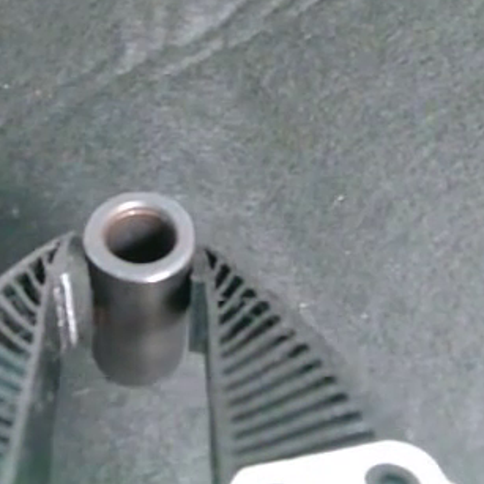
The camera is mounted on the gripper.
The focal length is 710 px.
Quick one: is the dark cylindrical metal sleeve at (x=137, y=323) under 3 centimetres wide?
Yes.
